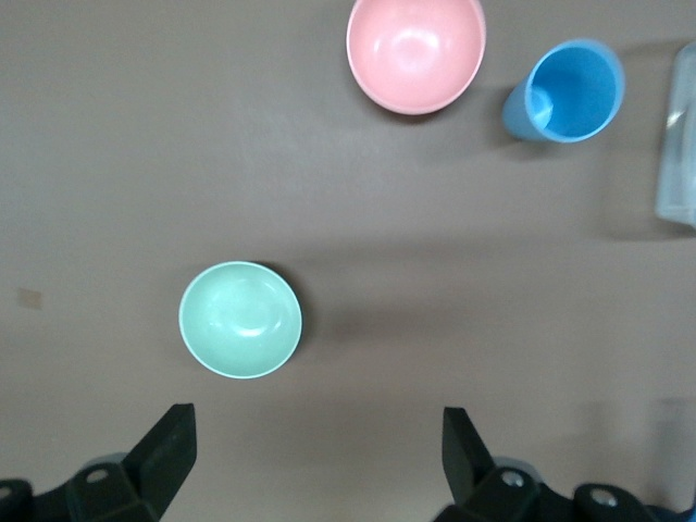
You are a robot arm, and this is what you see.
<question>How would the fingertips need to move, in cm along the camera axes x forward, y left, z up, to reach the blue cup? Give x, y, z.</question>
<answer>27.1, -23.8, 23.8</answer>
